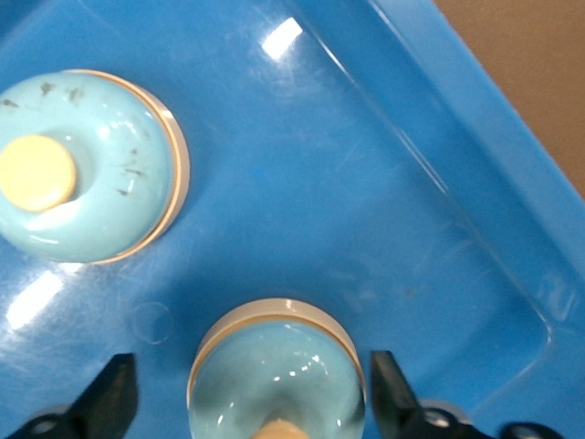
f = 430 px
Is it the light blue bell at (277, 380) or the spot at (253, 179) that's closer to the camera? light blue bell at (277, 380)
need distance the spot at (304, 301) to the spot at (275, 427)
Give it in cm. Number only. 4.9
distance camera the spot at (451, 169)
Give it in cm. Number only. 14.5
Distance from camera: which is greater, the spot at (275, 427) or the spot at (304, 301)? spot at (304, 301)
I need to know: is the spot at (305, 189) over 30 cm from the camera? nope
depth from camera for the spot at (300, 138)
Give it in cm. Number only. 15.2
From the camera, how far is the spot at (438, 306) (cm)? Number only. 16.3
